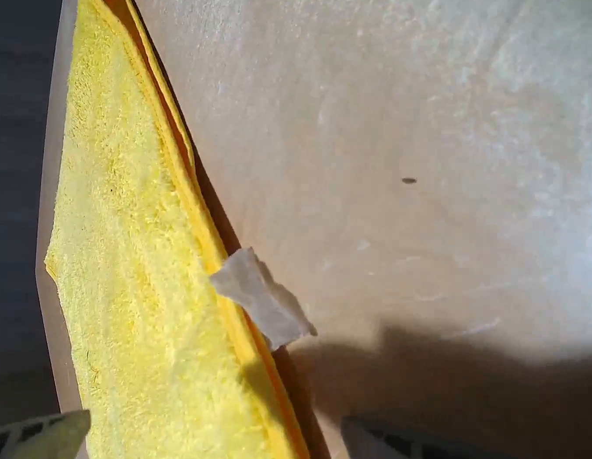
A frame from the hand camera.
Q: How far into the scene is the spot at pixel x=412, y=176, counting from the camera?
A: It's about 101 mm away.
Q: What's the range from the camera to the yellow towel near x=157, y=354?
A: Roughly 191 mm from the viewpoint.
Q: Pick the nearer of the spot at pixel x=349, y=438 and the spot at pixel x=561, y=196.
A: The spot at pixel x=561, y=196.
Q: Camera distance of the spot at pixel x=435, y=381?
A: Roughly 95 mm from the viewpoint.
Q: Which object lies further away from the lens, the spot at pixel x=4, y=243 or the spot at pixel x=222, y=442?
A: Looks like the spot at pixel x=4, y=243.
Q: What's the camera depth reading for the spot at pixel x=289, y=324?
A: That's 126 mm.
